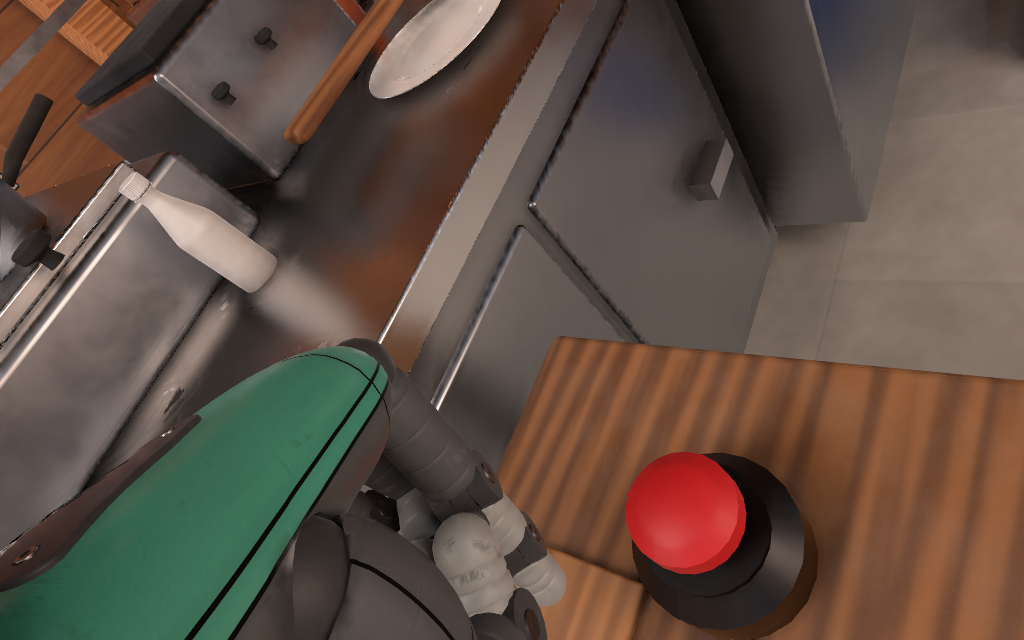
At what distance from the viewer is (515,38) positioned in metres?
0.725

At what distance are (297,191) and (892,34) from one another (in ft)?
4.455

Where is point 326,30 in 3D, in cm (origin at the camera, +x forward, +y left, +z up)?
(96.8, 29.5, 46.1)

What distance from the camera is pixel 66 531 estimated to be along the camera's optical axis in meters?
0.077

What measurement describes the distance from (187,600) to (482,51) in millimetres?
781

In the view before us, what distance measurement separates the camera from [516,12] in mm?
765

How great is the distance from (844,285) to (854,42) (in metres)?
0.510

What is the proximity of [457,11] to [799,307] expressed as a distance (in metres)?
1.006

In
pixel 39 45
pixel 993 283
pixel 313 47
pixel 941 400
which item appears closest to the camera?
pixel 941 400

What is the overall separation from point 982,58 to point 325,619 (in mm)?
1951

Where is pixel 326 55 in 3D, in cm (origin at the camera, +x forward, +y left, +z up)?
(97.1, 29.6, 42.2)

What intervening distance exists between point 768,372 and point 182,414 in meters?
0.618

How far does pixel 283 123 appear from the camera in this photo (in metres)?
0.925

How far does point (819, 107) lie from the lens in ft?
3.637

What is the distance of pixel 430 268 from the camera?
0.587 meters

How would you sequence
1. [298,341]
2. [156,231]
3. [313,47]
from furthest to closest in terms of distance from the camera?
[313,47]
[156,231]
[298,341]

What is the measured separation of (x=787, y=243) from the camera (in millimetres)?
1519

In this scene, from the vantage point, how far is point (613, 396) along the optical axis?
52.0 cm

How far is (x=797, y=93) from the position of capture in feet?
3.613

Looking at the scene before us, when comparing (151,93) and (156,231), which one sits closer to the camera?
(156,231)

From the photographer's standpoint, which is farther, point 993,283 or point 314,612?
point 993,283

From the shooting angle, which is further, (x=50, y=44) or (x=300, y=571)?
(x=50, y=44)

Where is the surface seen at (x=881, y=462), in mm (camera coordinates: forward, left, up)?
(379, -231, -89)
